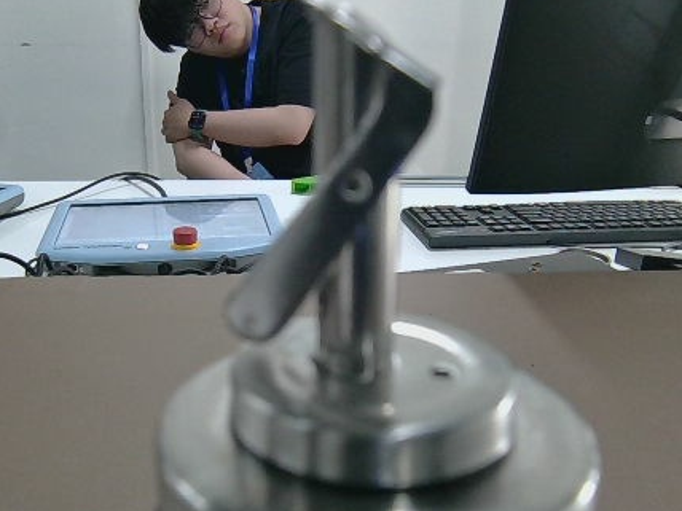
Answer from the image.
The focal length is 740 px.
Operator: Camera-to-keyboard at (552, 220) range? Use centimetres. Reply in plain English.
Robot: The z-distance from the camera to the keyboard at (552, 220) is 105.5 centimetres.
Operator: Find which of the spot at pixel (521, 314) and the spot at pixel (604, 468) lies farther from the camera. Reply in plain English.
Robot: Ranking the spot at pixel (521, 314) and the spot at pixel (604, 468) by depth, the farther comes out as the spot at pixel (521, 314).
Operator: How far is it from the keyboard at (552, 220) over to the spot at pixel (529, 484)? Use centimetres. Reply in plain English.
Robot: The distance from the keyboard at (552, 220) to the spot at pixel (529, 484) is 95.1 centimetres.
